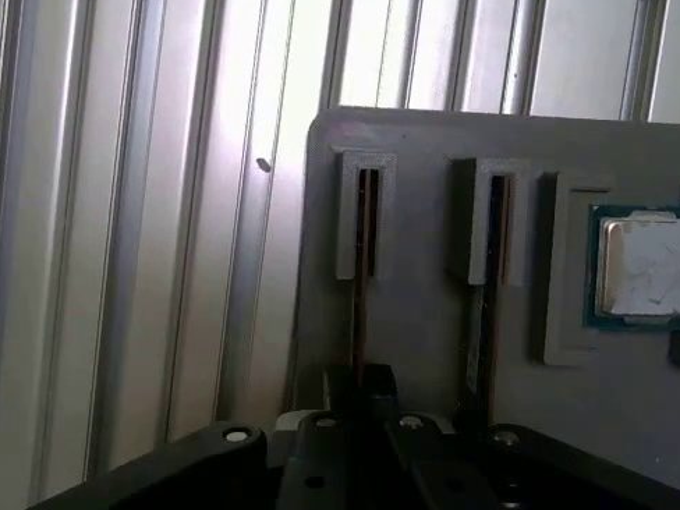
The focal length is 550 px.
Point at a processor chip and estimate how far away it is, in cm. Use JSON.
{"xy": [651, 269], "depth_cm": 16.0}
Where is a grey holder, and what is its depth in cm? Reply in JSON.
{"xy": [421, 336], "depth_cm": 17.1}
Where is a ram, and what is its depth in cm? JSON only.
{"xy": [361, 294], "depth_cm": 16.6}
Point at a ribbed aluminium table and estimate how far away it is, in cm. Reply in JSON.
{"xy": [74, 225], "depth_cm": 17.3}
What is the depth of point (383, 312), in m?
0.170
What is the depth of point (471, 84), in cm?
17.3
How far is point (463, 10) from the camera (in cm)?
17.3
